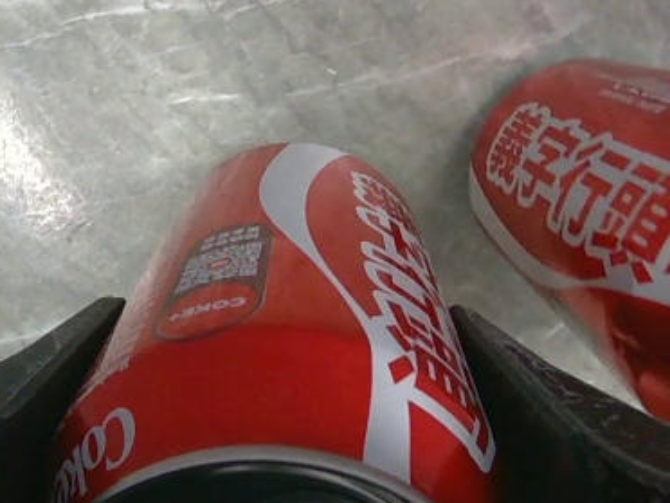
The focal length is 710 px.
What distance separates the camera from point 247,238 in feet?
0.372

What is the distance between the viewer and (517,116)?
0.608 ft

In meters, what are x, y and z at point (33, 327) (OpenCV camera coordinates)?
(-0.095, 0.024, 0.217)

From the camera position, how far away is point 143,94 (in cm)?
19.6

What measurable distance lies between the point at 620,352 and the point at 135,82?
0.142 meters

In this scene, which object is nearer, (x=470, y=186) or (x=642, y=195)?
(x=642, y=195)

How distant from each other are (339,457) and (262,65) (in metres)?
0.143

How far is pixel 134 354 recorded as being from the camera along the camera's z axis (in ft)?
0.305

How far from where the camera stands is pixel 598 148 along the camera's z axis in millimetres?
146

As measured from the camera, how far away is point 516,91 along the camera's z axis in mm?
198

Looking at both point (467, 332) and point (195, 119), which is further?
point (195, 119)

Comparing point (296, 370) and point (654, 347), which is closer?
point (296, 370)

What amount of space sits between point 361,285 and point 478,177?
105mm

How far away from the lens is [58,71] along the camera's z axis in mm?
191

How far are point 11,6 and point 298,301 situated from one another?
142 millimetres

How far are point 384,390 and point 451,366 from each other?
18 mm

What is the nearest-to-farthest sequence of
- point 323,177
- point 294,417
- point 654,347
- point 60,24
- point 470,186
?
point 294,417
point 654,347
point 323,177
point 60,24
point 470,186

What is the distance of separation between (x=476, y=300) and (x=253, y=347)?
0.507 feet

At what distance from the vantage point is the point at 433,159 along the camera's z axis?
0.213 metres

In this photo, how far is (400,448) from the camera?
0.082 m

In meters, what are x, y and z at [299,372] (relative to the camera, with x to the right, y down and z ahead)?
(-0.004, 0.014, 0.084)

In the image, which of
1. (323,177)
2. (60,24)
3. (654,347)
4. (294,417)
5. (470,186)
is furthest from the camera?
(470,186)

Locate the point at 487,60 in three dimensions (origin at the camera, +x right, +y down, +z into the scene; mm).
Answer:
(44, -55, 204)
